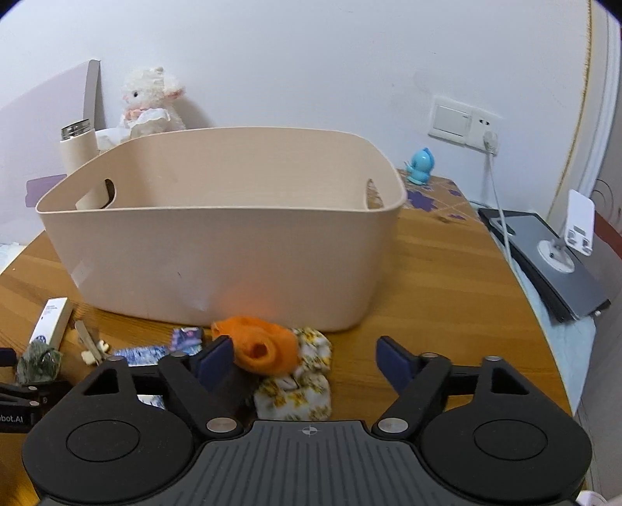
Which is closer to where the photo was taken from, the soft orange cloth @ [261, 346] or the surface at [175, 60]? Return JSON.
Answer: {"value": "soft orange cloth @ [261, 346]"}
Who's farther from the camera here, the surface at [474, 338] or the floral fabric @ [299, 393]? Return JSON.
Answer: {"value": "surface at [474, 338]"}
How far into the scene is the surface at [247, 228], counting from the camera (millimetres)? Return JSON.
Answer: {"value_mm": 150}
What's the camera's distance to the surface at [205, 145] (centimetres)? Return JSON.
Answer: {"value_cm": 30.5}
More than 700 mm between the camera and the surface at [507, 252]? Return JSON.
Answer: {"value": false}
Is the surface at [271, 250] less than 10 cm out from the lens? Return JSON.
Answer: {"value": false}
